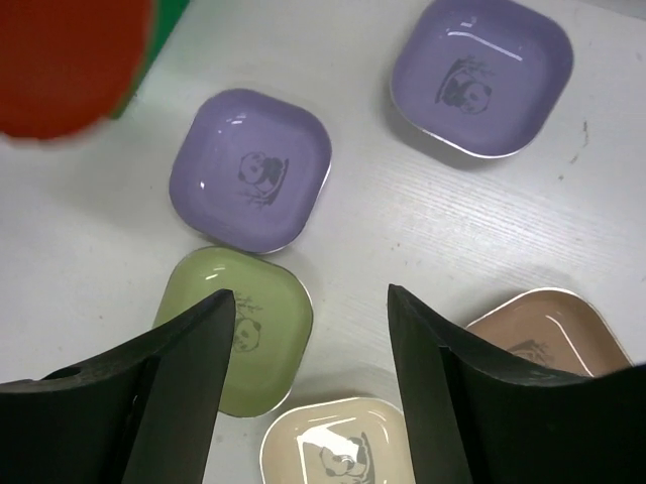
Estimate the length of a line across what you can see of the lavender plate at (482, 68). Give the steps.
Actual span ≈ 14.2 cm
Opposite edges: (411, 37), (552, 108)
Span in the image = √((552 - 411)² + (108 - 37)²) = 158 px
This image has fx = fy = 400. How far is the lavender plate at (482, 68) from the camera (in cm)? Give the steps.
Depth = focal length × actual span / span in the image = 400 × 14.2 / 158 = 35.9 cm
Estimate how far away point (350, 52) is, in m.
0.403
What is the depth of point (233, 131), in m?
0.403
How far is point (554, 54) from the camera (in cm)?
35.7
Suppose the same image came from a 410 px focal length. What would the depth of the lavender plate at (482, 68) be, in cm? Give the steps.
Depth = focal length × actual span / span in the image = 410 × 14.2 / 158 = 36.8 cm
